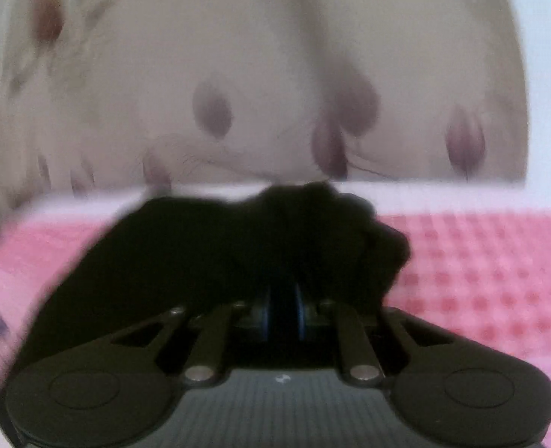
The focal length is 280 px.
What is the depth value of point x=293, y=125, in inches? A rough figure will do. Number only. 12
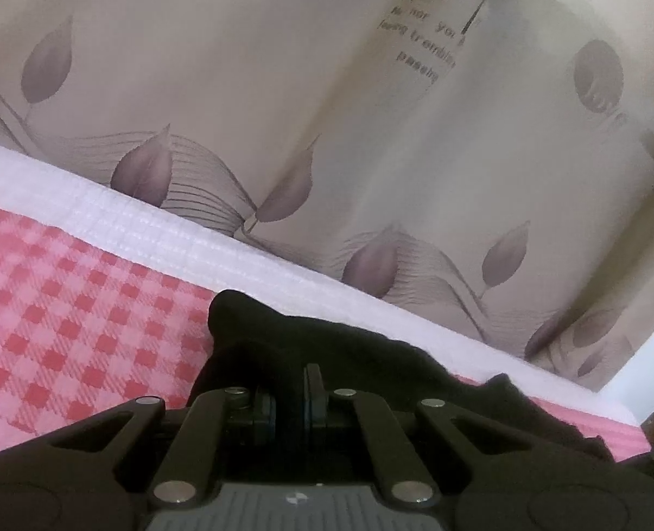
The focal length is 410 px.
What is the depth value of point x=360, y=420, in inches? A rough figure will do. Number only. 3
